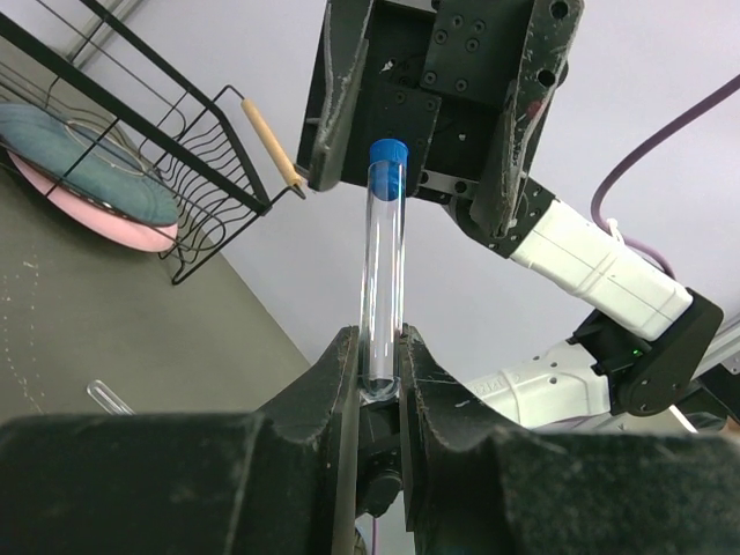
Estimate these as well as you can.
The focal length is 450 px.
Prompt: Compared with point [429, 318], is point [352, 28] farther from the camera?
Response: nope

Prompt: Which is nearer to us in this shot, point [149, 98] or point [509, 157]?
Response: point [509, 157]

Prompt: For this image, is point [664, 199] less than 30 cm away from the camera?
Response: nope

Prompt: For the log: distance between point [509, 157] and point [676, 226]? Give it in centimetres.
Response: 67.3

